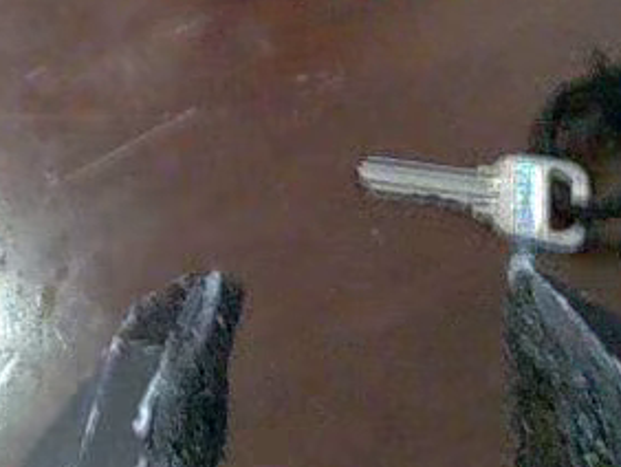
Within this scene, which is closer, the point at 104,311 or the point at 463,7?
the point at 104,311

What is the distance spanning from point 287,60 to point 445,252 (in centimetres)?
5.5

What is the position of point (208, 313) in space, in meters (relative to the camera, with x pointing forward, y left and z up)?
(0.097, 0.011, -0.008)

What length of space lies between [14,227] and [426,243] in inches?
3.15

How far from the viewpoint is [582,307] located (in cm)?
9.9

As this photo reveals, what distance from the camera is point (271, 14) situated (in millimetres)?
204

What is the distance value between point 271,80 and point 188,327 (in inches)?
4.29

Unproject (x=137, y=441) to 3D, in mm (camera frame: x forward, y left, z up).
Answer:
(78, 15, -18)

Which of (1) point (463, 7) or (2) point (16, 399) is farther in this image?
(1) point (463, 7)

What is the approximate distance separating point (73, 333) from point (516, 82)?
4.39 inches

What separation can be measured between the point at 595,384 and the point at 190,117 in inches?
4.63

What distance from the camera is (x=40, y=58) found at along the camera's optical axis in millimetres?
190

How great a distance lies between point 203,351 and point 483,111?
0.403 feet

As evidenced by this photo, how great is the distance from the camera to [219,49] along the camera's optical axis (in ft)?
0.646

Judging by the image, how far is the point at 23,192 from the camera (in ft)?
0.565

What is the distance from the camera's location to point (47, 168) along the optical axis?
176 mm

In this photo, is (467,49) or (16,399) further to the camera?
(467,49)

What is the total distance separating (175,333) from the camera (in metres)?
0.092

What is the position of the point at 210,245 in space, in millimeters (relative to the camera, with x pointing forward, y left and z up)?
(173, 19, -2)

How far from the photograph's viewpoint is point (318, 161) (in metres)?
0.186

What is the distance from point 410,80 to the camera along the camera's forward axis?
0.654ft
